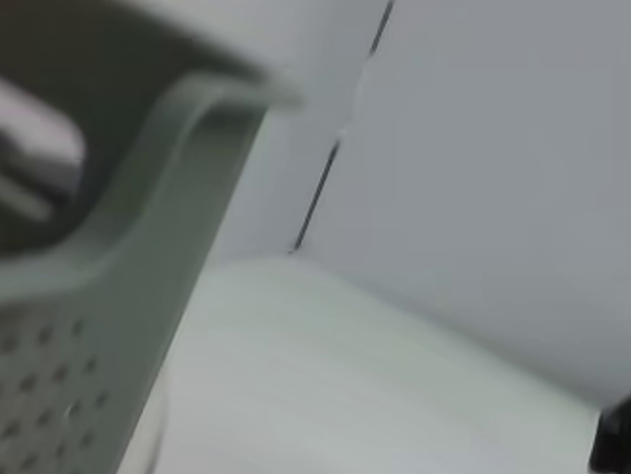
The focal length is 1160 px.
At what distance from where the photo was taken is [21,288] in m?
0.199

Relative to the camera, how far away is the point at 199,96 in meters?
0.227

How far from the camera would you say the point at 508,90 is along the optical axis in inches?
33.76

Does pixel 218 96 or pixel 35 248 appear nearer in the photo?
pixel 218 96

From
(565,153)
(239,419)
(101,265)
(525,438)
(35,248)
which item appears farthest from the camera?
(565,153)

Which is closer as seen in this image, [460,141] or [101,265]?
[101,265]

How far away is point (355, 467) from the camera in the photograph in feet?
1.852

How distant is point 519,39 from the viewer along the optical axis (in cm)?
85.2

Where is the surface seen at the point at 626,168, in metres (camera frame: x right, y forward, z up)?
(0.223, 0.827, 0.050)

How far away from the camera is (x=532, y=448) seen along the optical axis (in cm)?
68.0

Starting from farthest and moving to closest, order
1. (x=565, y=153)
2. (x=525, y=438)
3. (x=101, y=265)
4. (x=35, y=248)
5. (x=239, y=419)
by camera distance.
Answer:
(x=565, y=153) > (x=525, y=438) > (x=239, y=419) > (x=35, y=248) > (x=101, y=265)

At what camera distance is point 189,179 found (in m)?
0.242

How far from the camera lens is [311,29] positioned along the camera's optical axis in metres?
0.816

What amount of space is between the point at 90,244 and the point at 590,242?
0.666m

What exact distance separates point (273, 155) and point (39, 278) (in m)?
0.633

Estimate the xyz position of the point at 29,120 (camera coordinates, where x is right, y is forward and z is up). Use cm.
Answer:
(-14.3, 60.1, 5.8)

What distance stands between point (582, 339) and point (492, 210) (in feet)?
0.385

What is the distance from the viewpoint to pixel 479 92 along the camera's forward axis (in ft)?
2.842

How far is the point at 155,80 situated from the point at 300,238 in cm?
61.9

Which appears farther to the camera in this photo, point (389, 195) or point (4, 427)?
point (389, 195)

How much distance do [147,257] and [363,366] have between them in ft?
1.567

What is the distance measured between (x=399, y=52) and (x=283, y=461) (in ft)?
1.427

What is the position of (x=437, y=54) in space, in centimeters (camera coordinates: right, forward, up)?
(9.2, 87.8, 13.8)
